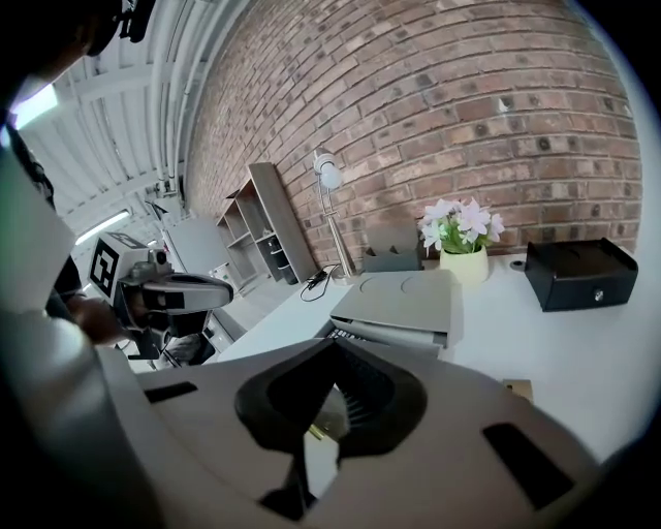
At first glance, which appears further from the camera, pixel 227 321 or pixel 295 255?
pixel 227 321

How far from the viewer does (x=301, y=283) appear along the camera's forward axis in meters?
0.756

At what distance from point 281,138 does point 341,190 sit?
0.388m

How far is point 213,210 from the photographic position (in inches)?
58.99

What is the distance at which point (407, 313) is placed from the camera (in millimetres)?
261

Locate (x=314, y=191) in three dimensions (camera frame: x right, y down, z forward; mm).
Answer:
(-89, -305, 621)

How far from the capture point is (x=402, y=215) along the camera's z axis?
0.471 meters

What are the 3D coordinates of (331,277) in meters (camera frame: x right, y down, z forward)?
(-0.019, 0.057, 0.646)

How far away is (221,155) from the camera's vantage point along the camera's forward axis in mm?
899

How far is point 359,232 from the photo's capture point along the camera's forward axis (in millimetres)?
598

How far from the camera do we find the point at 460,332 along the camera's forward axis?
0.224m

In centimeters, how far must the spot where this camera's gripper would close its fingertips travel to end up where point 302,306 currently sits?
43.0

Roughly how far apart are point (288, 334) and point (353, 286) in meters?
0.223

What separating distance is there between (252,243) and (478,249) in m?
1.342

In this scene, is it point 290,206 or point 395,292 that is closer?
point 395,292

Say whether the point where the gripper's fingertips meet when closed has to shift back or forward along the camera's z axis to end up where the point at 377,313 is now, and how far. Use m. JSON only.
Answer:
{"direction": "forward", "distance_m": 0.186}

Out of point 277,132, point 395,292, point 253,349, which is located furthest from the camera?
point 277,132

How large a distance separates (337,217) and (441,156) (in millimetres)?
421

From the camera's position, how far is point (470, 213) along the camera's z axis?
24.4 cm

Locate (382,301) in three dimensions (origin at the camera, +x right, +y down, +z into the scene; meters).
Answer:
(0.101, 0.080, 0.321)

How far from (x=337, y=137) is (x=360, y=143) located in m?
0.094

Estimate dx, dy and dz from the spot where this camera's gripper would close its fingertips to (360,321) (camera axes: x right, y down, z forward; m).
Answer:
(0.059, 0.066, 0.201)

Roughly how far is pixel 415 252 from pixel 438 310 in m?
0.176

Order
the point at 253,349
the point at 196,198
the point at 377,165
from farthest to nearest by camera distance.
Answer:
the point at 196,198 > the point at 377,165 > the point at 253,349

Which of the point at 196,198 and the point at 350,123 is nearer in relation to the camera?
the point at 350,123

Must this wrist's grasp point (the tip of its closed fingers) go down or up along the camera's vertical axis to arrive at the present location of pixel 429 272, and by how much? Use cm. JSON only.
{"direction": "up", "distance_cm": 3.3}

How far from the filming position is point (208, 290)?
0.476 ft
